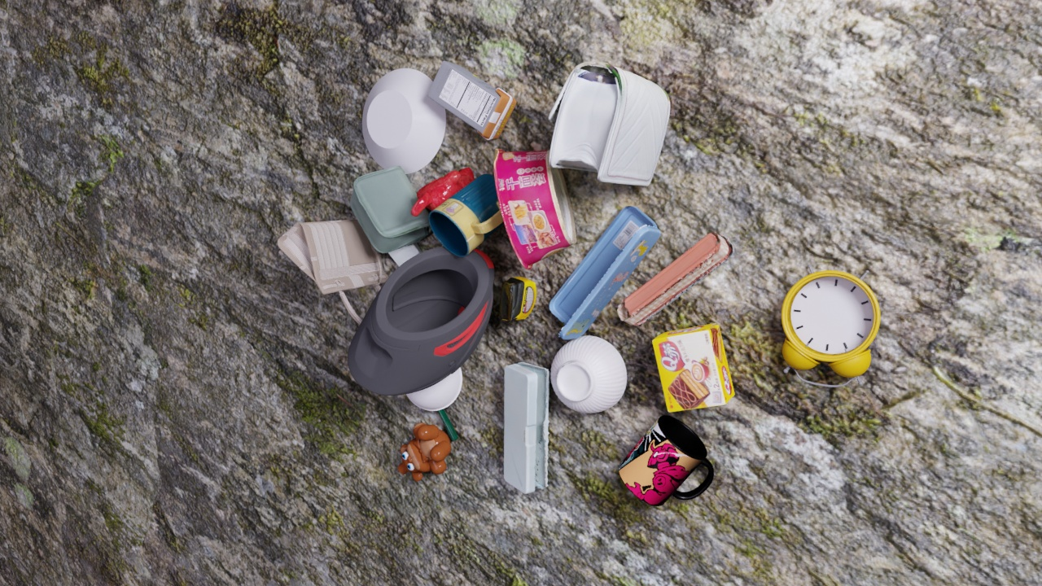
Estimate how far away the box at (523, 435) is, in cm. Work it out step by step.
Edges: (526, 362), (526, 493)
Real size: about 20.5 cm
Apparent size = 493 - 362 = 131 px
Focal length: about 750 px
Depth = focal length * real size / apparent size = 750 * 20.5 / 131 = 117.4 cm
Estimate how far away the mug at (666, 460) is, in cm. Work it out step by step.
Edges: (694, 431), (638, 498)
Real size: about 12.3 cm
Apparent size = sqrt((694 - 638)^2 + (498 - 431)^2) = 87 px
Depth = focal length * real size / apparent size = 750 * 12.3 / 87 = 106.0 cm
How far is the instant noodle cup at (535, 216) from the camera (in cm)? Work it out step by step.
Edges: (498, 149), (527, 269)
Real size: about 17.6 cm
Apparent size = sqrt((527 - 498)^2 + (269 - 149)^2) = 123 px
Depth = focal length * real size / apparent size = 750 * 17.6 / 123 = 107.3 cm
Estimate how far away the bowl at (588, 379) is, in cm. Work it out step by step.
Edges: (588, 335), (588, 414)
Real size: about 11.7 cm
Apparent size = 414 - 335 = 79 px
Depth = focal length * real size / apparent size = 750 * 11.7 / 79 = 111.1 cm
